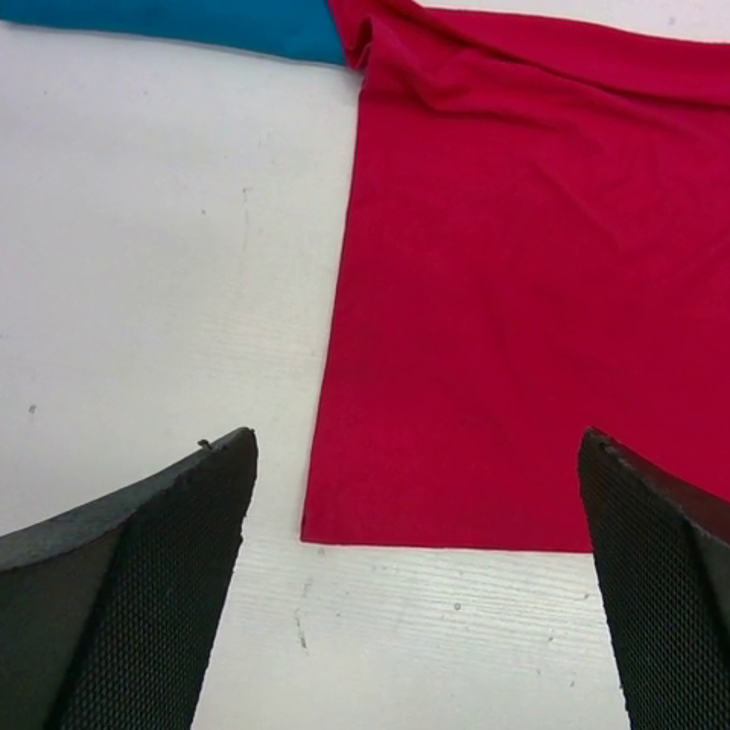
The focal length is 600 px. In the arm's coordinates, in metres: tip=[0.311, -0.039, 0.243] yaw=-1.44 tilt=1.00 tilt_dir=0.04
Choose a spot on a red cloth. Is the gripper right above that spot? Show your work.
Red cloth: pixel (648, 239)
Going straight down, the gripper lands at: (376, 462)
Gap right in the image ~ 0.188 m
Gap up in the image ~ 0.155 m
Image right, in the arm's axes = (cos(yaw), sin(yaw)) = (cos(-1.44), sin(-1.44)) = (0.130, -0.991)
Image up, in the arm's axes = (-sin(yaw), cos(yaw)) = (0.991, 0.130)
Move = gap right * image right + gap up * image up = 0.188 * (0.130, -0.991) + 0.155 * (0.991, 0.130) = (0.178, -0.166) m
New position = tip + move = (0.311, -0.039) + (0.178, -0.166) = (0.489, -0.205) m
Length of the move = sqrt(0.178**2 + (-0.166)**2) = 0.243 m
Lined up (within 0.02 m)? 0.243 >= 0.02, so no
